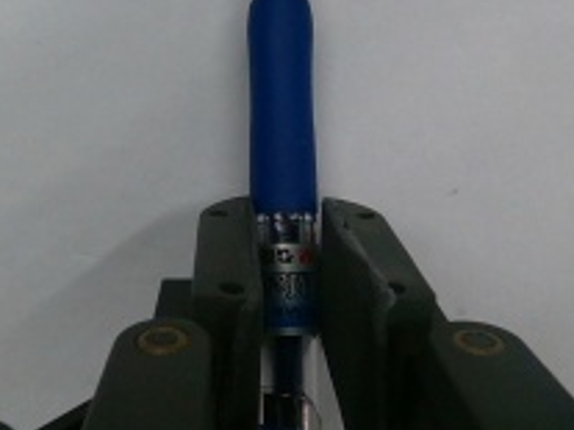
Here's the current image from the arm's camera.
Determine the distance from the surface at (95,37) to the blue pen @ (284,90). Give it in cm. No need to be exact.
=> approx. 4 centimeters
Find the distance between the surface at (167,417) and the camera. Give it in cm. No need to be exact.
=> approx. 6 centimeters
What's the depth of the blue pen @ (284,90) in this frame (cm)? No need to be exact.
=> approx. 10 centimeters
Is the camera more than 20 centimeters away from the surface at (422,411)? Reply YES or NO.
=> NO
